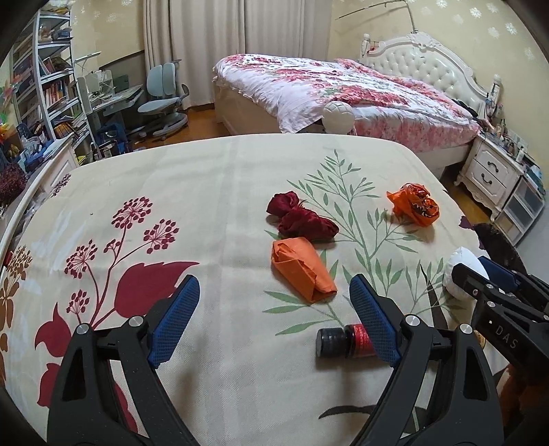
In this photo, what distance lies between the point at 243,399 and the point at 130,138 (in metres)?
2.581

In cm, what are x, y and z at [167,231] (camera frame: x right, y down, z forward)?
(-10.5, 0.9, 18.8)

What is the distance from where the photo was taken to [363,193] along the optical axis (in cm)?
22.9

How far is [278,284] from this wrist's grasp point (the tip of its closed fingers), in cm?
2.6

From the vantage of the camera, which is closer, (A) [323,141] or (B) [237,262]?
(B) [237,262]

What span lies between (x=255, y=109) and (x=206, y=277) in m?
0.878

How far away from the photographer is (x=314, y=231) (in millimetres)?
172

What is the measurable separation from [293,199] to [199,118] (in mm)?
2479

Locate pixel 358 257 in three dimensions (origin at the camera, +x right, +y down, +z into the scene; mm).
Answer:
(71, 30, 169)

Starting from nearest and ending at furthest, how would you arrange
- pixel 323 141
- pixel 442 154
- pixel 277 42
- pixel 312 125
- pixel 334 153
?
pixel 334 153 → pixel 323 141 → pixel 312 125 → pixel 442 154 → pixel 277 42

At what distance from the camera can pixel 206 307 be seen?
13.8 centimetres

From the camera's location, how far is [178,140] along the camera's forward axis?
1.777 metres

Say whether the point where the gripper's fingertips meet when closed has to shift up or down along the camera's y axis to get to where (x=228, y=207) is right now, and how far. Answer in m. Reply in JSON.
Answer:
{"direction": "up", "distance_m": 0.049}

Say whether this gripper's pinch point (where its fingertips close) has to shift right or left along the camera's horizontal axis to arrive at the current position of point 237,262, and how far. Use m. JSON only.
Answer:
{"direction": "left", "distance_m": 0.030}

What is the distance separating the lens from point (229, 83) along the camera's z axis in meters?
1.077

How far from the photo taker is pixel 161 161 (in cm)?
28.2

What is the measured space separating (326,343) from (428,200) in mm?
171

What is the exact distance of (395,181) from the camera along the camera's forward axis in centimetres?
25.2

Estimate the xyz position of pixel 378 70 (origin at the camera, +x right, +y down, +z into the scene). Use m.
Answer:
(1.302, -1.906, 1.928)

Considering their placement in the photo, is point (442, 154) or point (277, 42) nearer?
point (442, 154)

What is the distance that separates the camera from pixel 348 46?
7.161ft

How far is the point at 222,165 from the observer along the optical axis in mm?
264

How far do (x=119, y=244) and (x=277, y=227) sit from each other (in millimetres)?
164

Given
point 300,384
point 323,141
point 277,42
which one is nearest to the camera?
point 300,384

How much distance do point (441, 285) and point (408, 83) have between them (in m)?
2.047

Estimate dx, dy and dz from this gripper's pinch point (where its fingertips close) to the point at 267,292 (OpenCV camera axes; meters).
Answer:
(-0.005, 0.017, 0.018)

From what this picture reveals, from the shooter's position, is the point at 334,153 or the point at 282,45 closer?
the point at 334,153
